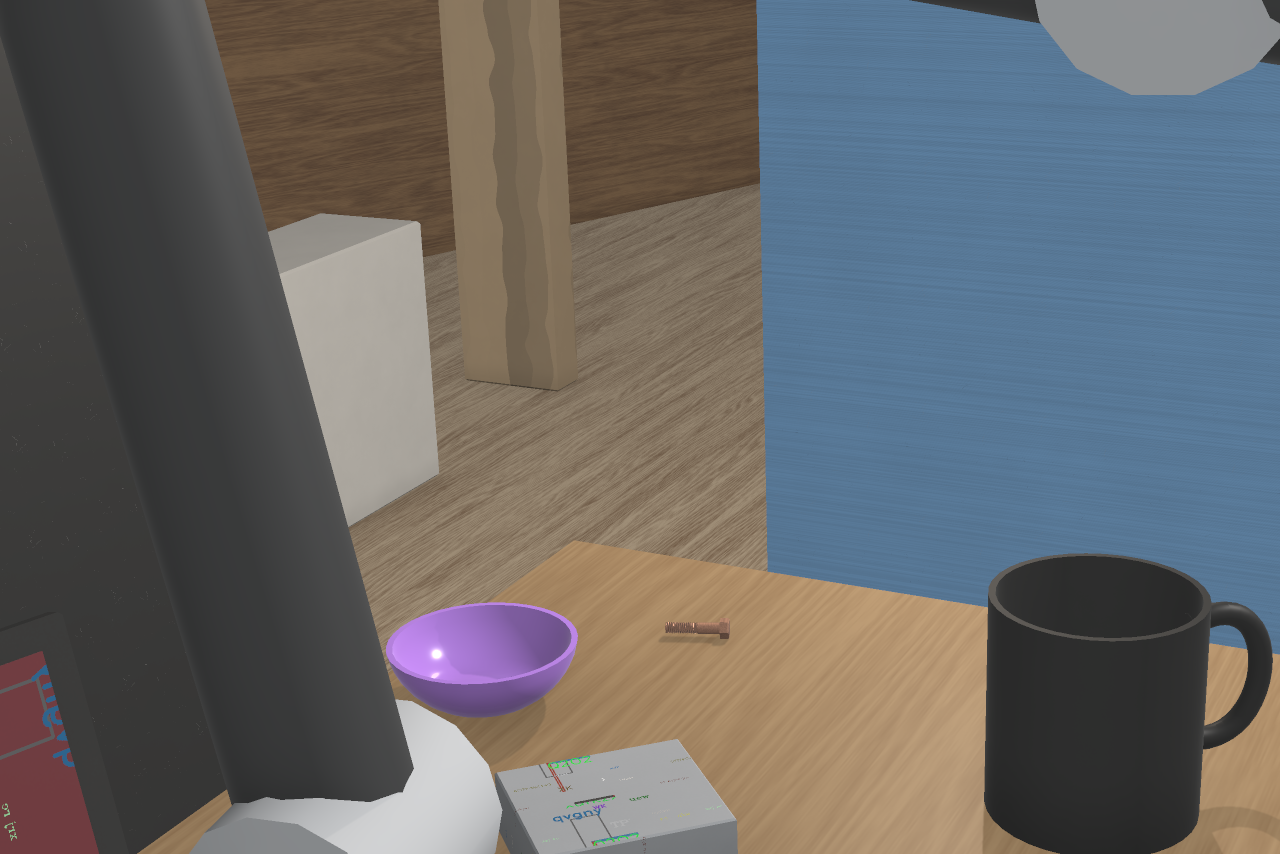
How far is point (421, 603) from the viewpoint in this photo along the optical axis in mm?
2685

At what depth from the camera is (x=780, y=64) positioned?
1300mm

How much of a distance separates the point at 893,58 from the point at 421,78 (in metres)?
3.333

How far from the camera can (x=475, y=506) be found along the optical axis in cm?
303.0

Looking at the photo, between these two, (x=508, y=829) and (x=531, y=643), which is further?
(x=531, y=643)

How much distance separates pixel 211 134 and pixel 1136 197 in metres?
0.790

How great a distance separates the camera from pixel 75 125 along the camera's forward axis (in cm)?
54.3

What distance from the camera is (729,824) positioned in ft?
2.528

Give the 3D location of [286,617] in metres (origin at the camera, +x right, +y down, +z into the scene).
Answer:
(-0.105, 0.057, 0.583)

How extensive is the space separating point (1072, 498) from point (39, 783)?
0.869 m

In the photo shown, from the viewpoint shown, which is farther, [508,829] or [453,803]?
[508,829]

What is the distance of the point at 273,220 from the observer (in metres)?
4.315

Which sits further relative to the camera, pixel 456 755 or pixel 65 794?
pixel 456 755

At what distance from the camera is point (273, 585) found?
580mm

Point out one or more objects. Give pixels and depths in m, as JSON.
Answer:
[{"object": "bowl", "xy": [482, 657], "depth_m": 0.967}]

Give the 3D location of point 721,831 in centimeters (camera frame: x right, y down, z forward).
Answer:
(3.2, 15.9, 77.0)

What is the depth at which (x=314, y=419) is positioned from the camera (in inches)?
23.30

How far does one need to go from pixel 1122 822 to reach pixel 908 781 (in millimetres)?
103
